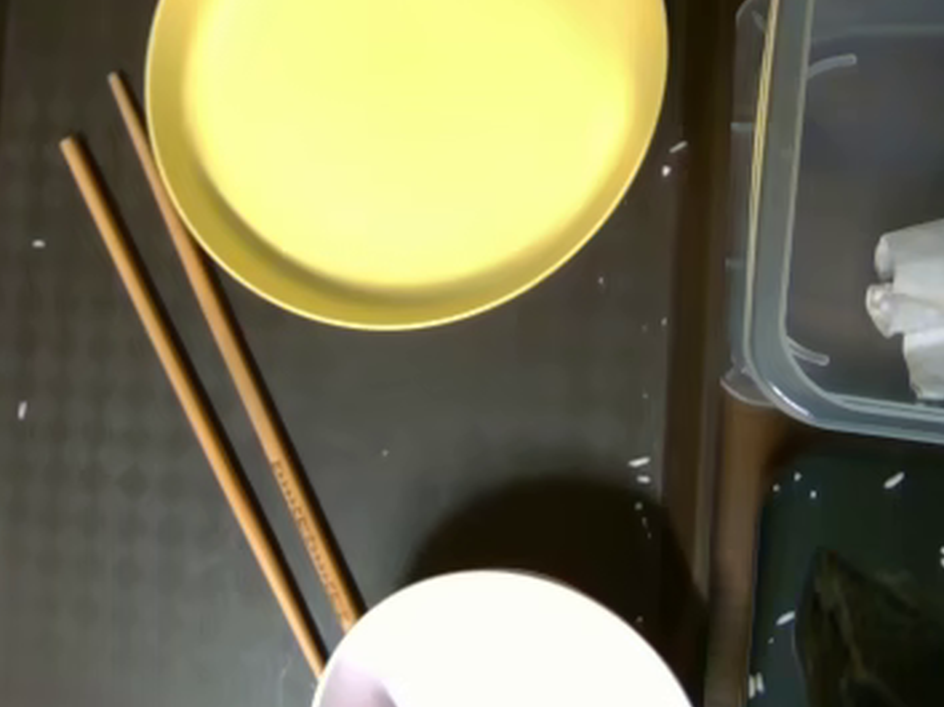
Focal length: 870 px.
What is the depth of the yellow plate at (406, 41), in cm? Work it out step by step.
Real size ~ 18.6 cm
Edges: (148, 76), (665, 76)
Size in the image = 665 - 148 = 517 px
Distance = focal length * real size / size in the image = 870 * 18.6 / 517 = 31.3 cm
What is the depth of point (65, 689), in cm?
34.4
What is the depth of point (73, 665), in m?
0.344
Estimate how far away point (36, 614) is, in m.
0.349
